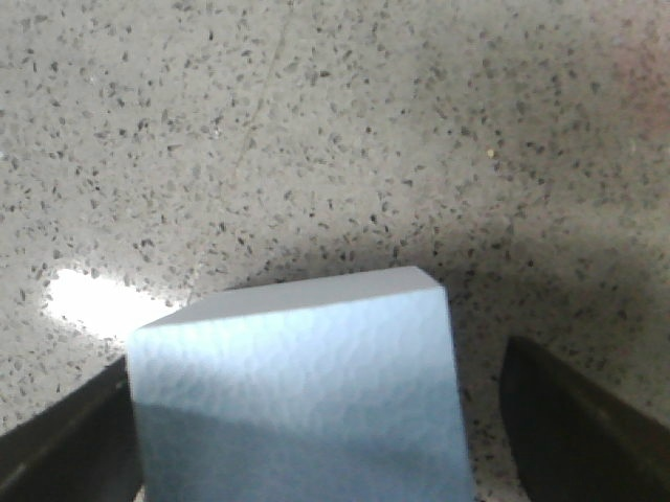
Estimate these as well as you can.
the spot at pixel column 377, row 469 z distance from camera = 9.2 centimeters
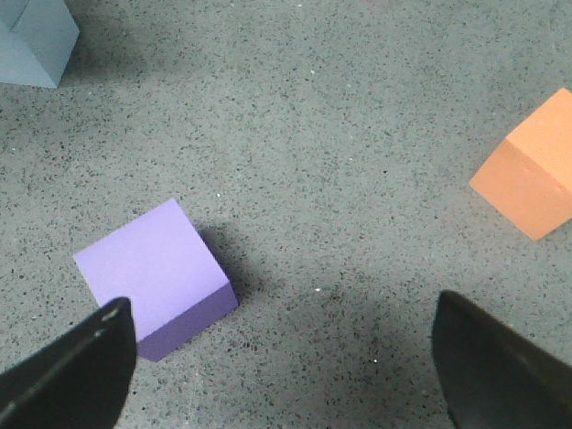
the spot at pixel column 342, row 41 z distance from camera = 37.8 centimeters
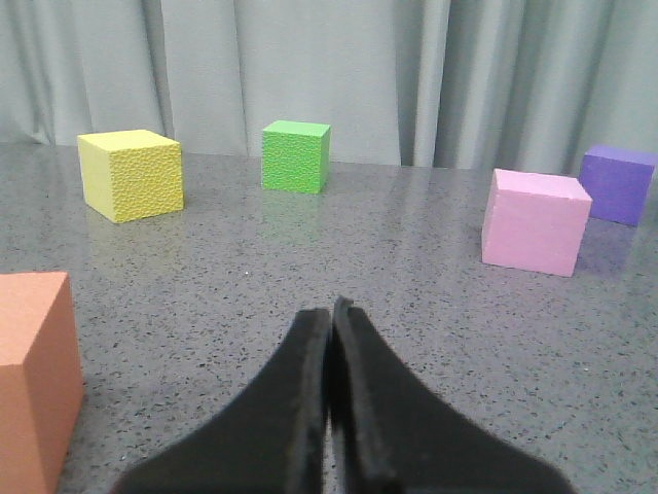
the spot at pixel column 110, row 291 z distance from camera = 31.0 centimeters
